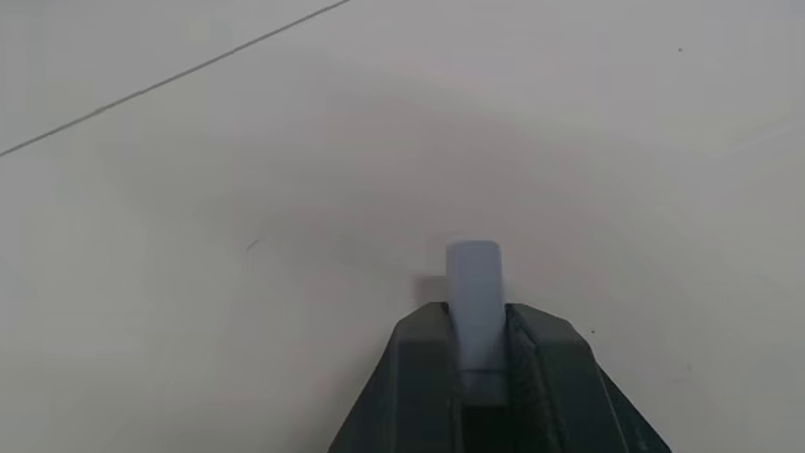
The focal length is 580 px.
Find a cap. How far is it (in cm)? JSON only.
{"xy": [477, 292], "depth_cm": 9.2}
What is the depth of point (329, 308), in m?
0.106
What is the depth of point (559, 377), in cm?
7.0
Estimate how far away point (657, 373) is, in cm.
9.8
